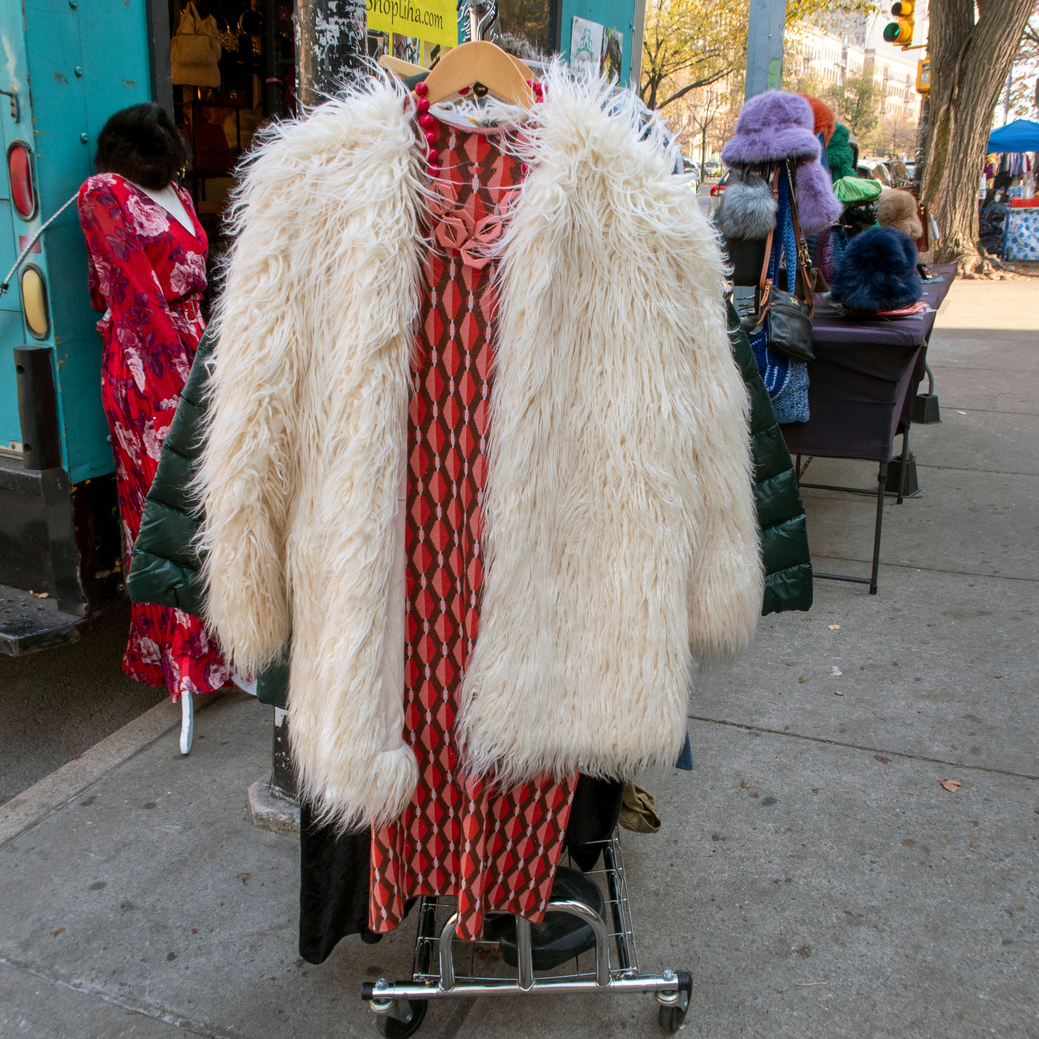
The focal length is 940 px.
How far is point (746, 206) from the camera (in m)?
3.881
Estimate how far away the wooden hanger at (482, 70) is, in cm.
147.8
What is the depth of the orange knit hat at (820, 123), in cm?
516.0
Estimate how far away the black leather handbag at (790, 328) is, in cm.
371.9
